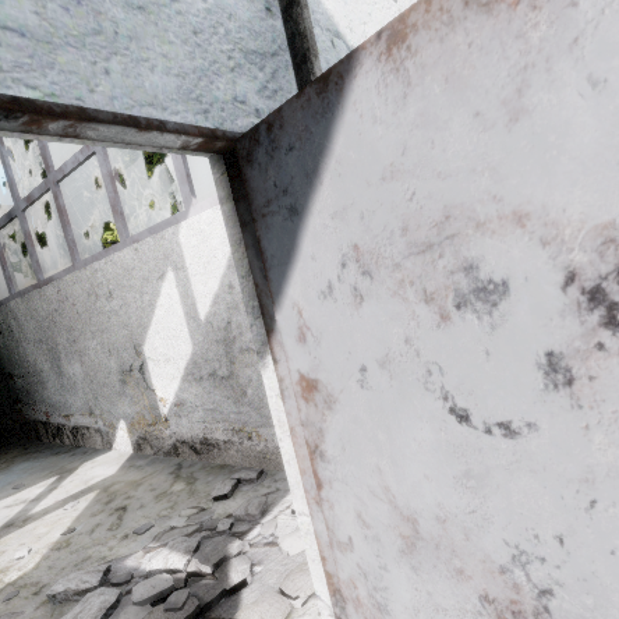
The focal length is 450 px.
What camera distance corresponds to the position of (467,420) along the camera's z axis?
3.15 feet

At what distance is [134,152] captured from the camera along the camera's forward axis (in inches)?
403

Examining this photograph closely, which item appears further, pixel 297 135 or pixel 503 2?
pixel 297 135

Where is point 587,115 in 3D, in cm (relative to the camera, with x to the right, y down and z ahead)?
(42, -29, 71)

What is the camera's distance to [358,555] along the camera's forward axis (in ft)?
4.36

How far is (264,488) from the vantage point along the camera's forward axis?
3973 millimetres

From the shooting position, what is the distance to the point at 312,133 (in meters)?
1.13

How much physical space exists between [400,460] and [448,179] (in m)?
0.68

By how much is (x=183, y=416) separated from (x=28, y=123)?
4578 mm

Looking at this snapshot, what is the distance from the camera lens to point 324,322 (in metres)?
1.23

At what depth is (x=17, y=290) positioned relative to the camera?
25.4 feet

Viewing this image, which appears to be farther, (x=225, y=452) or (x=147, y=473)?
(x=147, y=473)

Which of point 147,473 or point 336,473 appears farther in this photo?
point 147,473

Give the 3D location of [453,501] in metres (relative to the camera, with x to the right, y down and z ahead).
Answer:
(0.34, 0.45, 1.03)

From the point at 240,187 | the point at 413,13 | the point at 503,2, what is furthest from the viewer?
the point at 240,187

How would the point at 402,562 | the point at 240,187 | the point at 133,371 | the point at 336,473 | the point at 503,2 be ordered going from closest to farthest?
the point at 503,2 → the point at 402,562 → the point at 336,473 → the point at 240,187 → the point at 133,371

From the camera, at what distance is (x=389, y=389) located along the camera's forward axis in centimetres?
111

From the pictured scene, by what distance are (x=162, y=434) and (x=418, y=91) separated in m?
5.43

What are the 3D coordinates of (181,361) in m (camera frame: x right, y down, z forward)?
(-1.43, 0.60, 4.95)

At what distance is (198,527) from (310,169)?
10.8 feet

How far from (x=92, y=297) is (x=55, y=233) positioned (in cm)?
2229

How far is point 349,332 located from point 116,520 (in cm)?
389

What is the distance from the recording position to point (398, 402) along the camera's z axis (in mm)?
1093
